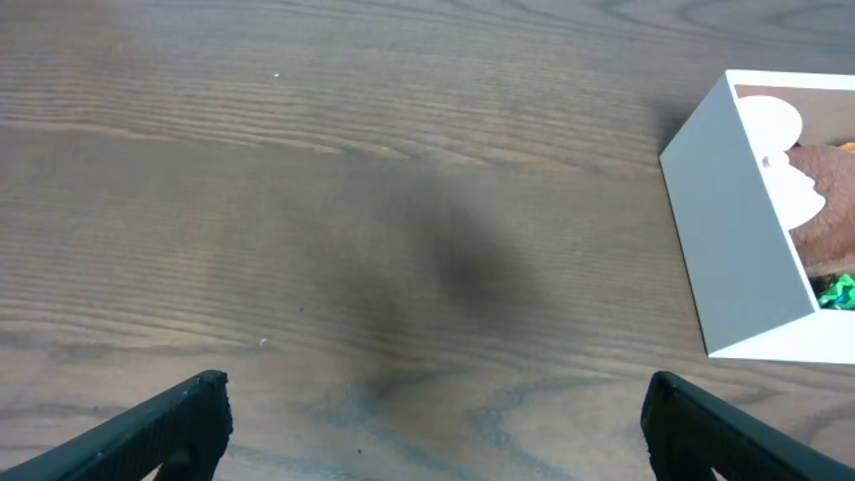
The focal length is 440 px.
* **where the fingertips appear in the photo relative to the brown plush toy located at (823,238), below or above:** below
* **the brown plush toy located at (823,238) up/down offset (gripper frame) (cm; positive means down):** 5.3
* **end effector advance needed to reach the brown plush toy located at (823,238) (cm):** 19.0
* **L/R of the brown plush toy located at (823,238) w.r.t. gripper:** right
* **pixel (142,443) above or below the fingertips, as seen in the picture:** below
